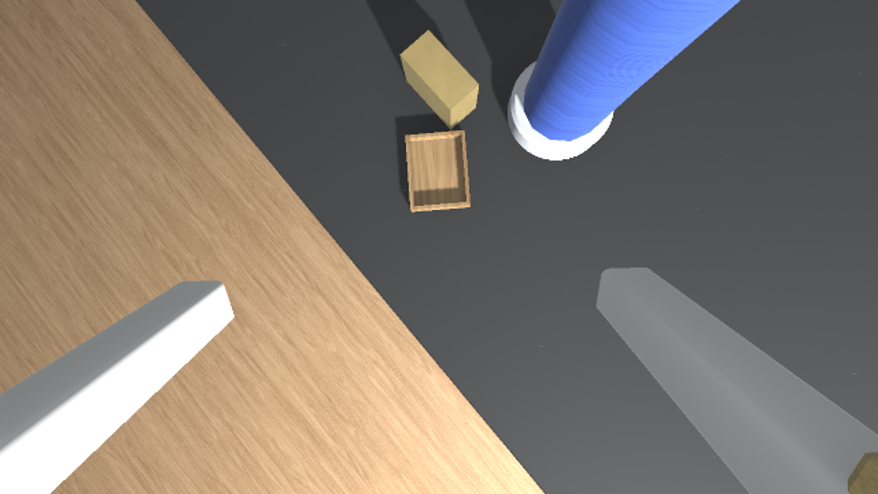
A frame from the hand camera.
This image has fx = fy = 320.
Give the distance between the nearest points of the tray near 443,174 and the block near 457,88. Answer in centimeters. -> roughly 0.6 cm
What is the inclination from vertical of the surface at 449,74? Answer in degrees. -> roughly 90 deg
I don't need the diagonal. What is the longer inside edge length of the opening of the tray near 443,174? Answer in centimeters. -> roughly 6.3 cm
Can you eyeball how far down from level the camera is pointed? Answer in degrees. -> roughly 86 deg
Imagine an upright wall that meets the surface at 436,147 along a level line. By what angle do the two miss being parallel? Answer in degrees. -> roughly 89 deg
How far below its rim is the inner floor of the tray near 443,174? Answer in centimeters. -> roughly 0.8 cm
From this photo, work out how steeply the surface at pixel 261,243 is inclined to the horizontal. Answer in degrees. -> roughly 0 deg
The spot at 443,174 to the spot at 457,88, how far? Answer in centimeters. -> roughly 7.3 cm
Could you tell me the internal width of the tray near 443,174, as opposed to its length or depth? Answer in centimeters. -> roughly 4.8 cm
